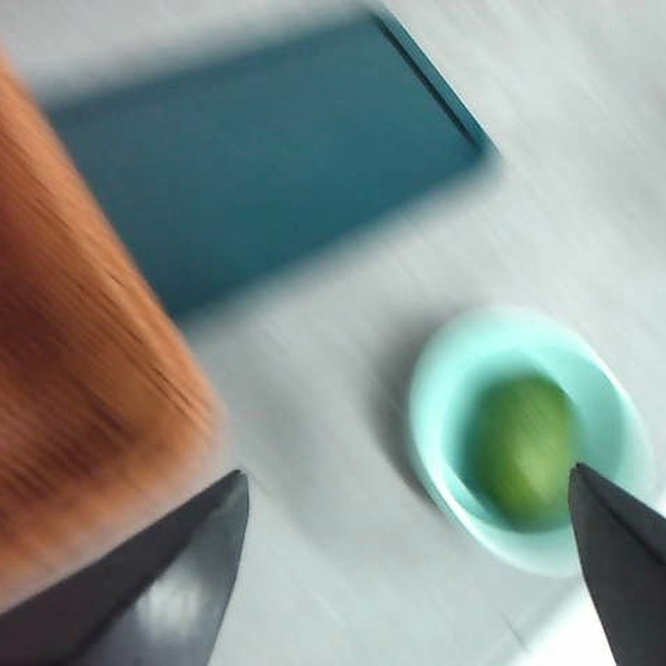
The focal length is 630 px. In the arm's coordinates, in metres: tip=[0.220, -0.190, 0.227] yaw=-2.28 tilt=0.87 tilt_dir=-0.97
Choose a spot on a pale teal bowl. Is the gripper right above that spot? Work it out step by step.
Pale teal bowl: at (489, 346)
Spot straight below the gripper: (290, 586)
Offset right in the picture ~ 0.097 m
Offset up in the picture ~ 0.125 m
Picture right, in the arm's axes = (cos(yaw), sin(yaw)) = (cos(-2.28), sin(-2.28)) = (-0.651, -0.759)
Picture up, in the arm's axes = (-sin(yaw), cos(yaw)) = (0.759, -0.651)
Move = offset right * picture right + offset up * picture up = 0.097 * (-0.651, -0.759) + 0.125 * (0.759, -0.651) = (0.032, -0.155) m
Goal = tip + move = (0.220, -0.190) + (0.032, -0.155) = (0.252, -0.345) m
Distance to move = sqrt(0.032**2 + (-0.155)**2) = 0.158 m
Lined up (within 0.02 m)? 0.158 >= 0.02, so no
